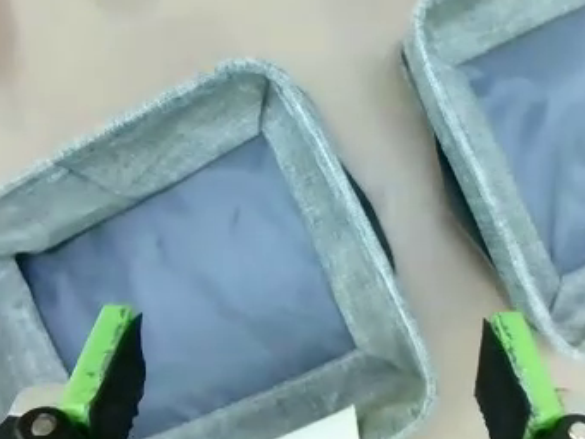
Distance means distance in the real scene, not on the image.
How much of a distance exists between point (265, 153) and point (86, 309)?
0.17 metres

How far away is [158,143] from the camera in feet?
1.18

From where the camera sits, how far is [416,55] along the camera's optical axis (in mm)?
309

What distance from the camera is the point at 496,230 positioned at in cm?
30.5

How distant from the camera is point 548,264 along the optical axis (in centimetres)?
37.8

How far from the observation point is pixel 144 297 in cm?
43.1

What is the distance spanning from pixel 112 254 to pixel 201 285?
70mm

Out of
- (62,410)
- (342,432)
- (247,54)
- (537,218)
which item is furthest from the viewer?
(247,54)

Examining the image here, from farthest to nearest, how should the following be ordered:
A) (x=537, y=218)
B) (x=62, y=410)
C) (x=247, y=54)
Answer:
(x=247, y=54) > (x=537, y=218) > (x=62, y=410)

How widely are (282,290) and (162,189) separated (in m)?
0.11

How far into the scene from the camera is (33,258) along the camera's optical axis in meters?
0.44

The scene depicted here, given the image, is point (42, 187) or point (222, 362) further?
point (222, 362)

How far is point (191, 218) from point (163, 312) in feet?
0.23

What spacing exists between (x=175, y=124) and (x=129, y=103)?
4.38 inches

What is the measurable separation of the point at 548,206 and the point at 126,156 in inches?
10.51

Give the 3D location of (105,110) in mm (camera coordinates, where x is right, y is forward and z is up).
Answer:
(-139, 444, 80)

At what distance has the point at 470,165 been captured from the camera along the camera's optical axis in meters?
0.30

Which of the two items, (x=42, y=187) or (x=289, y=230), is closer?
(x=42, y=187)

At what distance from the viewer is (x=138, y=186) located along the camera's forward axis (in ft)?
1.31

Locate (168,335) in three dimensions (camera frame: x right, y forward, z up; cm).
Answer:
(-8.6, 42.8, -8.2)

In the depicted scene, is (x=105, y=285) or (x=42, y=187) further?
(x=105, y=285)

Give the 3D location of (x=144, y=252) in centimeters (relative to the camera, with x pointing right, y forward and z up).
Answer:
(-10.4, 43.1, -2.4)

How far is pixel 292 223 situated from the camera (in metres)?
0.41
